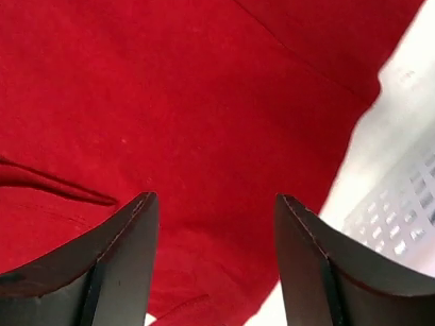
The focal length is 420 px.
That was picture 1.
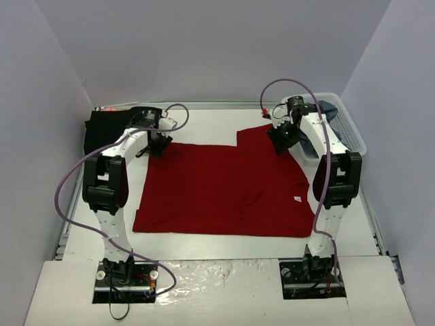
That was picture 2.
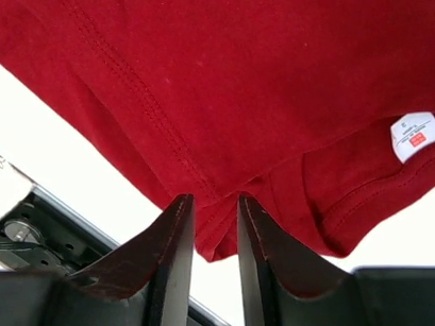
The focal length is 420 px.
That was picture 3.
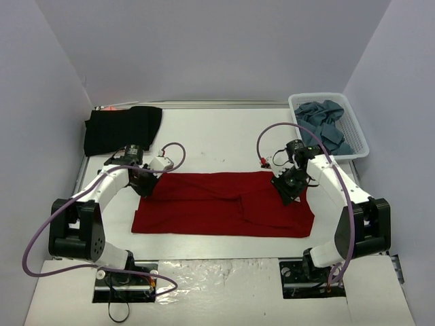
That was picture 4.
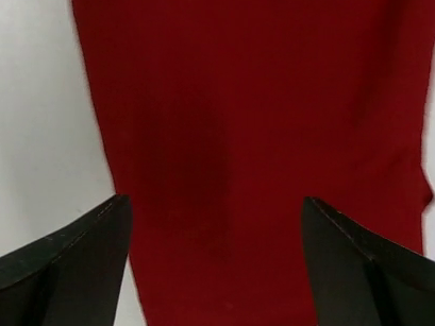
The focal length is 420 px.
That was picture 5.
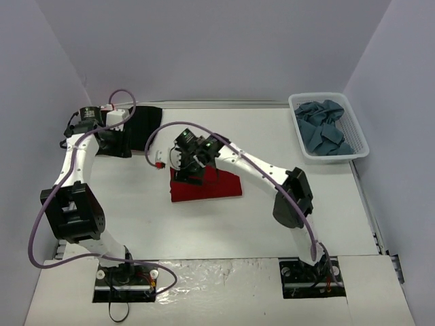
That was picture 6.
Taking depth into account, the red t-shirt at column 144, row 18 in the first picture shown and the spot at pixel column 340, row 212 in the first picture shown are 6.4 inches apart.
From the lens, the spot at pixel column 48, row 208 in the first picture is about 9.7 inches away.
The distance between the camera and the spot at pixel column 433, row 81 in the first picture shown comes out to 8.6 inches.
